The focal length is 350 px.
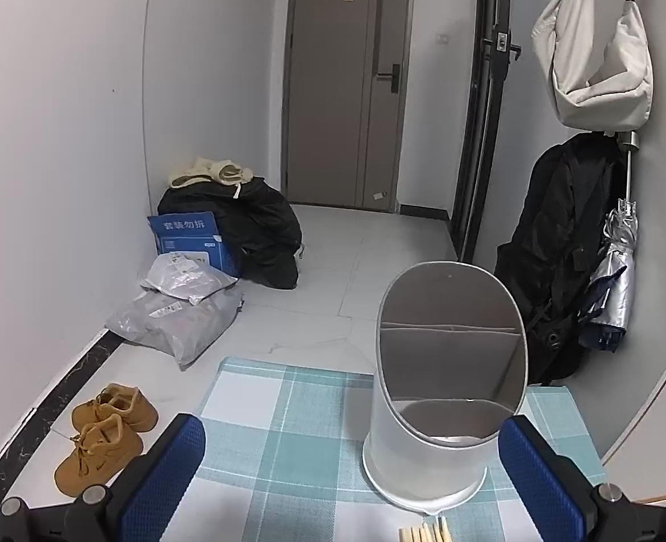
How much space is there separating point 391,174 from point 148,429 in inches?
86.29

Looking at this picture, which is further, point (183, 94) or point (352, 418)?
point (183, 94)

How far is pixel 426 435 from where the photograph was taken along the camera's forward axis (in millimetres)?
204

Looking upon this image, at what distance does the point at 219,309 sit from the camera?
3.675 feet

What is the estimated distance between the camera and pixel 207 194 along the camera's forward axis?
1223 millimetres

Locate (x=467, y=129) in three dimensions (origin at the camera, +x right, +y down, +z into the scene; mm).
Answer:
(821, -913, 1961)

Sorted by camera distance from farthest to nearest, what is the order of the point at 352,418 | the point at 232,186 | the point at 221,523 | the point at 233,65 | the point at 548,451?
the point at 233,65
the point at 232,186
the point at 352,418
the point at 221,523
the point at 548,451

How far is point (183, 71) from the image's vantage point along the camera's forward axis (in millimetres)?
1231

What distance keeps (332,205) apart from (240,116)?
1.002 meters

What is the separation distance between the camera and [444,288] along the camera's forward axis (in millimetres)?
260

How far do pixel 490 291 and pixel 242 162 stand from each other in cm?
202.1

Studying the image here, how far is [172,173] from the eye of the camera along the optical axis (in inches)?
52.34

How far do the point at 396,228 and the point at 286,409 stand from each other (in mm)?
1982

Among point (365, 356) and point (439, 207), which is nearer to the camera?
point (365, 356)

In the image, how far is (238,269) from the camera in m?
1.402

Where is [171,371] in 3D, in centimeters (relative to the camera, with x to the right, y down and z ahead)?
(-49.7, 29.0, 96.0)

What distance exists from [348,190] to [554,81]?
221.3cm

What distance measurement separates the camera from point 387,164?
240.4cm

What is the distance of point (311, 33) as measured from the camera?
6.772 ft

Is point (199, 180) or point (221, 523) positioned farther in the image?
point (199, 180)

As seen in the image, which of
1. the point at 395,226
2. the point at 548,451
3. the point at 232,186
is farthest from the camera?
the point at 395,226

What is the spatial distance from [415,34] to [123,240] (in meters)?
2.148

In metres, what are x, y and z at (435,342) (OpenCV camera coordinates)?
(0.073, 0.049, 0.238)
